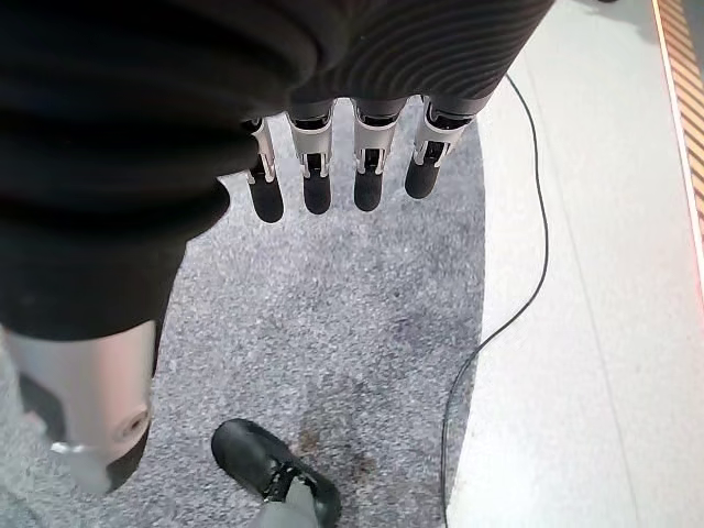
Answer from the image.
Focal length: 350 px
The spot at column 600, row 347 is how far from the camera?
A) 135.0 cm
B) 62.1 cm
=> B) 62.1 cm
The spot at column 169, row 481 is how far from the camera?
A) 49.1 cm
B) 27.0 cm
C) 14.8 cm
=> A) 49.1 cm
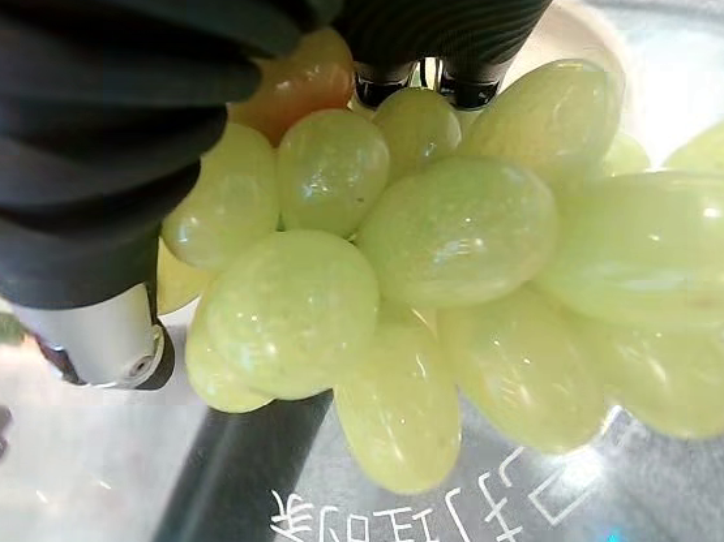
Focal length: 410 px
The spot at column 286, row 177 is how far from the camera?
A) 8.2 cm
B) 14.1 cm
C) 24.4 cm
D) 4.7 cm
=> A) 8.2 cm
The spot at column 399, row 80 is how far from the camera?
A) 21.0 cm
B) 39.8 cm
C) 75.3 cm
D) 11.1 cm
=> D) 11.1 cm
